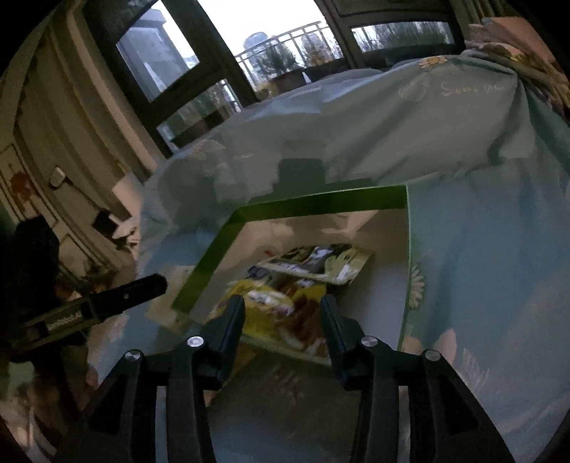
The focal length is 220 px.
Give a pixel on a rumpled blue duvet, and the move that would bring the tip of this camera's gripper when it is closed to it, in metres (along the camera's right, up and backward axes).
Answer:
(356, 118), offset (0.136, 0.271, -0.220)

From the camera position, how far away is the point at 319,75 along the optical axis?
879mm

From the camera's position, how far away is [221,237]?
0.333m

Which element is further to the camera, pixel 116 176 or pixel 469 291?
pixel 116 176

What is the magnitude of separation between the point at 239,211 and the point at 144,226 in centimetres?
48.0

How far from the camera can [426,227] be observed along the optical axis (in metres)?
0.243

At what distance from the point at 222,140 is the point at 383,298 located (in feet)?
1.546

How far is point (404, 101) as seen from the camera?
302 millimetres

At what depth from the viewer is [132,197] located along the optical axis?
96.4cm

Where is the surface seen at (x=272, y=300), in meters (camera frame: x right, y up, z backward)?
(-0.011, -0.058, -0.217)

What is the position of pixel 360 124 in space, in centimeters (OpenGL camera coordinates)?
(14.5, 22.3, -35.2)

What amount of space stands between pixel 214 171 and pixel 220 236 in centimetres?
24.4

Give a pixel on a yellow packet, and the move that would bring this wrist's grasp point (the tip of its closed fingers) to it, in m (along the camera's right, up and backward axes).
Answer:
(271,328), offset (-0.013, -0.048, -0.077)

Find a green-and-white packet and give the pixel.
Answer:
(321,264)

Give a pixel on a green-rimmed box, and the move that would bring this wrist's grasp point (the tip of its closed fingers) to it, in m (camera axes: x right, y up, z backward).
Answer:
(321,205), offset (0.050, 0.087, -0.164)

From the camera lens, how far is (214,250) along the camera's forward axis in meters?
0.322

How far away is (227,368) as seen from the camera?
0.074 meters

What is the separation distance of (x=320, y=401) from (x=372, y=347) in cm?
14.3

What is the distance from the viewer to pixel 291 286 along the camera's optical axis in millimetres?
229

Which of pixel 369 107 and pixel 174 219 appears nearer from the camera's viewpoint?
pixel 369 107

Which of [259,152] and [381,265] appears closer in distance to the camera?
[381,265]
